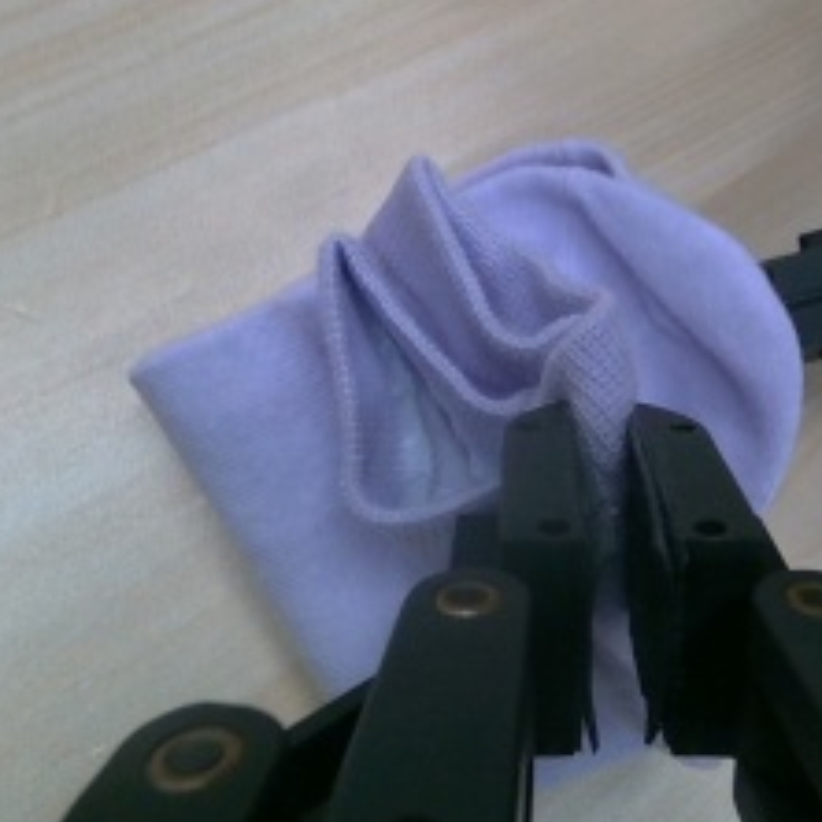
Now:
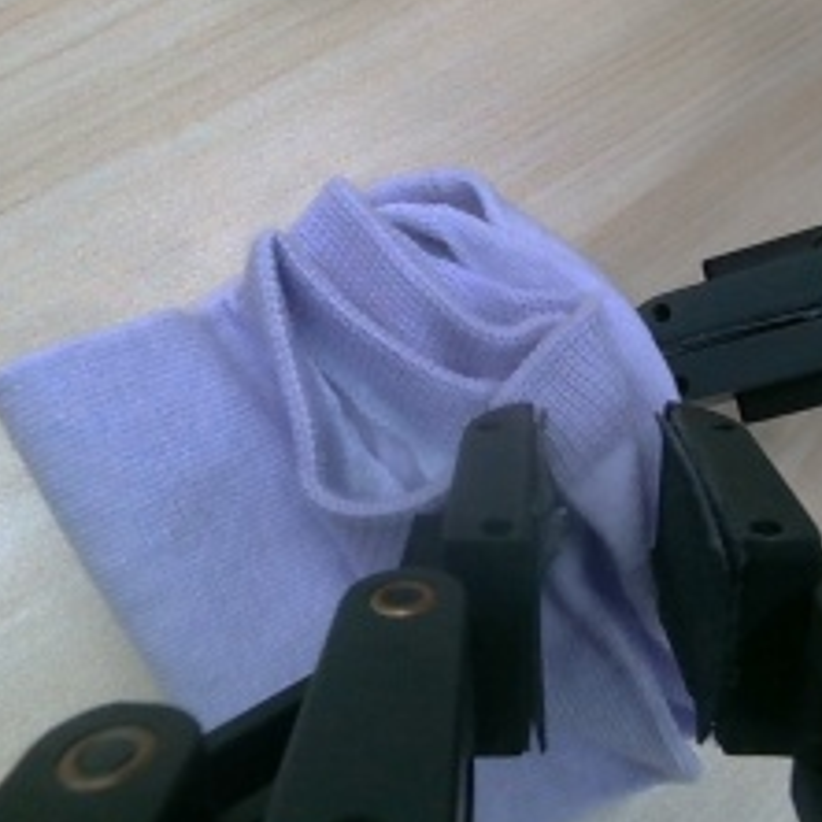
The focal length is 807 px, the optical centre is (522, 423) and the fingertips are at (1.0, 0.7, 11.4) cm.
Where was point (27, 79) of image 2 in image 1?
[218, 38]
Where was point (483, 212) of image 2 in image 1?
[613, 176]
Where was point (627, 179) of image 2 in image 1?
[725, 162]
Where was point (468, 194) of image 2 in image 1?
[596, 162]
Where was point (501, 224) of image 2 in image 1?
[631, 187]
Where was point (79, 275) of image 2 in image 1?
[256, 212]
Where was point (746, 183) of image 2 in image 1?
out of view
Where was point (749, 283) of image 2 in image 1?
out of view
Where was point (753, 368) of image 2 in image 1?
out of view
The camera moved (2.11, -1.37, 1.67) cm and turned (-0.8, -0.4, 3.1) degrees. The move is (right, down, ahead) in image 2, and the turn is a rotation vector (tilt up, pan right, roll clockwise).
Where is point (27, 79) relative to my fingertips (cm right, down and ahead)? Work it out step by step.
Match in image 1: (218, 38)
Lens distortion: small
Without the rotation = (218, 38) rotated by (0.8, 0.4, -3.1) degrees = (202, 42)
Parallax in x = 202 − 27 = 175 px
Pixels from centre = 202 − 522 = -320 px
Depth = (focal length × move right − pixels from centre × move ahead) ÷ parallax = (807 × 2.11 − (-320) × 1.67) ÷ 175 = (1702.77 − (-534.4)) ÷ 175 = 2237.17 ÷ 175 = 12.8 cm
Right of the camera = (x − centre x) × depth ÷ focal length = (27 − 522) × 12.8 ÷ 807 = -7.9 cm
Down from the camera = (y − centre y) × depth ÷ focal length = (79 − 423) × 12.8 ÷ 807 = -5.5 cm
From the fingertips = (right, down, depth) − fingertips = (-7.9, -5.5, 12.8) − (1.0, 0.7, 11.4) = (-8.9, -6.2, 1.4) cm
If I closed now, would that point be between the fingertips? no
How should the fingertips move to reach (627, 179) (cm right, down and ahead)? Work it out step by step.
Match in image 1: (725, 162)
Lens distortion: small
Without the rotation = (725, 162) rotated by (0.8, 0.4, -3.1) degrees = (717, 138)
Parallax in x = 717 − 627 = 90 px
Pixels from centre = 717 − 522 = 195 px
Depth = (focal length × move right − pixels from centre × move ahead) ÷ parallax = (807 × 2.11 − 195 × 1.67) ÷ 90 = (1702.77 − 325.65) ÷ 90 = 1377.12 ÷ 90 = 15.3 cm
Right of the camera = (x − centre x) × depth ÷ focal length = (627 − 522) × 15.3 ÷ 807 = 2.0 cm
Down from the camera = (y − centre y) × depth ÷ focal length = (179 − 423) × 15.3 ÷ 807 = -4.6 cm
From the fingertips = (right, down, depth) − fingertips = (2.0, -4.6, 15.3) − (1.0, 0.7, 11.4) = (1.0, -5.3, 3.9) cm
If I closed now, would that point be between the fingertips? no
